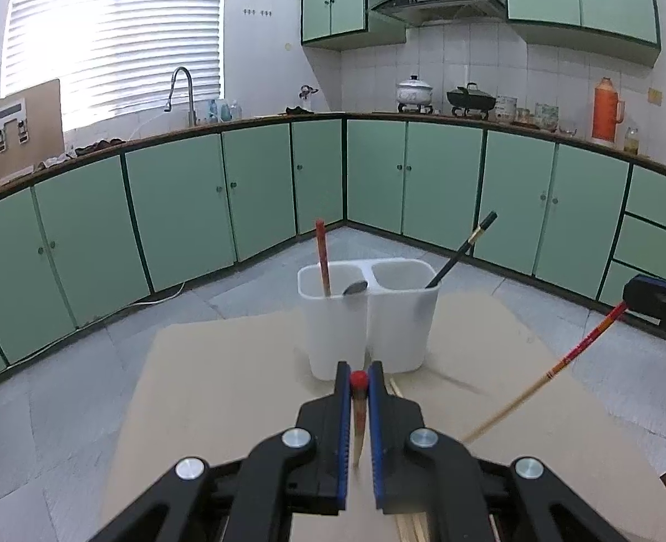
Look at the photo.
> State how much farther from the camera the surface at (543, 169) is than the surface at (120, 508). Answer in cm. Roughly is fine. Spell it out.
One hundred seven centimetres.
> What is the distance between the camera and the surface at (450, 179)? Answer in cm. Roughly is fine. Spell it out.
One hundred sixty-eight centimetres.
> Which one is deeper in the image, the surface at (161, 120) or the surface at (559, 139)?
The surface at (161, 120).
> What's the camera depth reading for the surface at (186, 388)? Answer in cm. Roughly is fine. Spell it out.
Thirty-eight centimetres.
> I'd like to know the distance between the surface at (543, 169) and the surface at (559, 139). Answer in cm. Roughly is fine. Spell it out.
Seventeen centimetres.
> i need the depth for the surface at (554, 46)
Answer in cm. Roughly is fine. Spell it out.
One hundred thirty-five centimetres.
